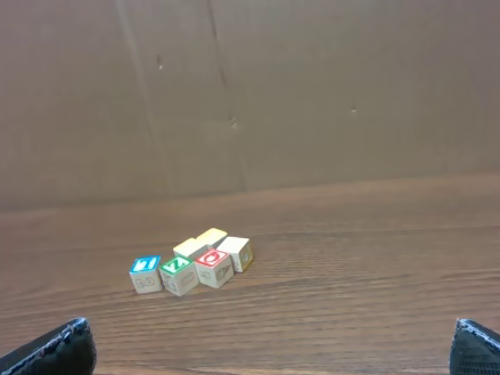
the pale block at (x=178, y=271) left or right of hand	left
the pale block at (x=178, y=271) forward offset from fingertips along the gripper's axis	26.6 cm
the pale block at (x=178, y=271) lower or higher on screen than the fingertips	higher
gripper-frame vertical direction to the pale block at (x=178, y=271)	down
